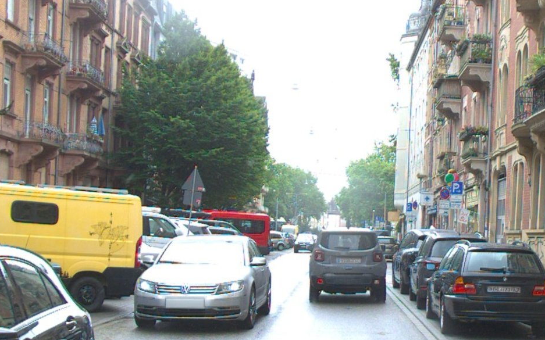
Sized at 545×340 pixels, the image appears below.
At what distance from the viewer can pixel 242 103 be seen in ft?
186

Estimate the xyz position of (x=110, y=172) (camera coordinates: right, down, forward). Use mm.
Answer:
(-9838, 201, 59205)

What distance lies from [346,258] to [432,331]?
6.18 meters

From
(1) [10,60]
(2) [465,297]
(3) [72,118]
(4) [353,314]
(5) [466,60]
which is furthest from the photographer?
(3) [72,118]

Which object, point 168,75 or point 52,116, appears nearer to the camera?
point 52,116

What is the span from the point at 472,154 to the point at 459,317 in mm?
23295

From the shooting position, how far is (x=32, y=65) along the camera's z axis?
142 feet

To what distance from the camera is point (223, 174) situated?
190 feet

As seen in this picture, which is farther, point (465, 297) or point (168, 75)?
point (168, 75)

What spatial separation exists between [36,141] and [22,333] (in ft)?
128

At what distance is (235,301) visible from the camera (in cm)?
1482

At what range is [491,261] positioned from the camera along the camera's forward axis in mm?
14147

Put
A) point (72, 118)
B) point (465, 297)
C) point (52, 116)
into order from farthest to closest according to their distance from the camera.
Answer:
point (72, 118), point (52, 116), point (465, 297)

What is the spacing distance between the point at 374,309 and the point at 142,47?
51820mm

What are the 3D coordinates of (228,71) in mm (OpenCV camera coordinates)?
(-2557, -5642, 57607)

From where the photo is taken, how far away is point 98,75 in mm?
51481

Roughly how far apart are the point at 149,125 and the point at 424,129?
19411 mm

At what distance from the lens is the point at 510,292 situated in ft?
45.5

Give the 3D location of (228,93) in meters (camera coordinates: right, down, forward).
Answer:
(-2.51, -4.28, 56.01)

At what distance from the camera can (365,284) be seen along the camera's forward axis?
2078 centimetres

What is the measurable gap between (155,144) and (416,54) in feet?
93.8

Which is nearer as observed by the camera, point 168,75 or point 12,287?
point 12,287

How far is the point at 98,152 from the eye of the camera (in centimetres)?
5159
